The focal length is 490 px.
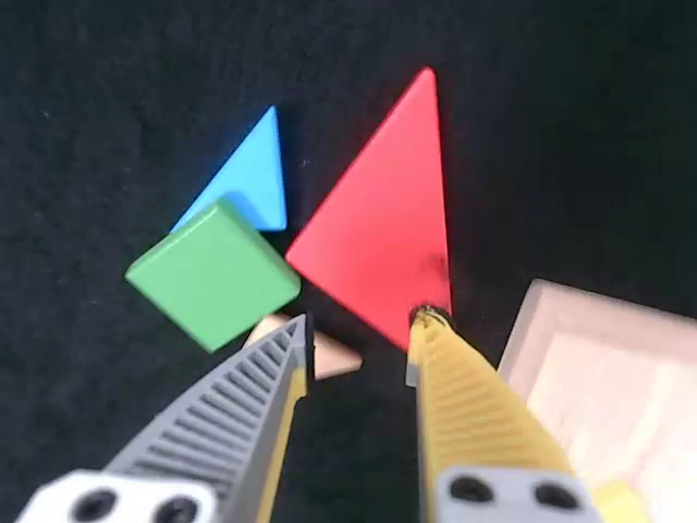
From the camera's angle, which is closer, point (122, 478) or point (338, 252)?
point (122, 478)

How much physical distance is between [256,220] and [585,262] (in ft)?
0.341

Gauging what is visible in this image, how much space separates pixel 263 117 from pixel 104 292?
0.071 meters

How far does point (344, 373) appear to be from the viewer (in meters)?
0.162

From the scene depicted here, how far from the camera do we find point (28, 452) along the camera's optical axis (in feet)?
0.529

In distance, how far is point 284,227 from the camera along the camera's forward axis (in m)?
0.142

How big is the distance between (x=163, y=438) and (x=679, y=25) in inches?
6.71

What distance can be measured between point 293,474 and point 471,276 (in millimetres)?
90

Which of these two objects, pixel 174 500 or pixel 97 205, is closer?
pixel 174 500

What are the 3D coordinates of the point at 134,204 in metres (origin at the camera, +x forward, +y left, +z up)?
(0.145, 0.059, 0.015)

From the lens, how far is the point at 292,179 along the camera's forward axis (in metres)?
0.147

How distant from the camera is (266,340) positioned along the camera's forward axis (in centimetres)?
11.5

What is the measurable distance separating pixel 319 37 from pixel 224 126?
3.6 cm

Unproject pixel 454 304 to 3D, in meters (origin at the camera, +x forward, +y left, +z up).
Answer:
(0.159, -0.038, -0.016)

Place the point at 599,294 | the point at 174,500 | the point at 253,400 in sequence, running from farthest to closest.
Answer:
the point at 599,294, the point at 253,400, the point at 174,500

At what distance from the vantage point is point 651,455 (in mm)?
175

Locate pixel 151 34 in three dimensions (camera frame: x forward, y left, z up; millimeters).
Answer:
(135, 50, 60)

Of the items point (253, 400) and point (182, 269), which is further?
point (182, 269)

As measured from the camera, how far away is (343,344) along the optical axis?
16.0 centimetres

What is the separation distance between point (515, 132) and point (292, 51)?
6.9 centimetres

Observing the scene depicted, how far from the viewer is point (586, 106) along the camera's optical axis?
147 millimetres

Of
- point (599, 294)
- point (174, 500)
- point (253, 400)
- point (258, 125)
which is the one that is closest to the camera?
point (174, 500)

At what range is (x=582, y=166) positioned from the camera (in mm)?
151
